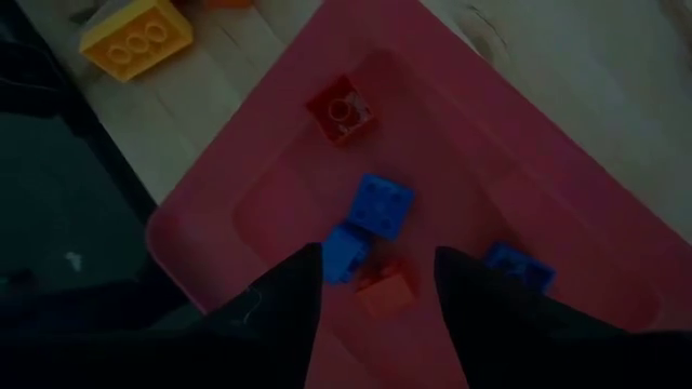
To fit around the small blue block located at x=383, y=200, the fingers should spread 31 millimetres.
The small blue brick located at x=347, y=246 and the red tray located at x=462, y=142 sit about 96 millimetres from each other.
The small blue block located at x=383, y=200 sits 207 millimetres from the camera.
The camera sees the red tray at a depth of 217 millimetres.
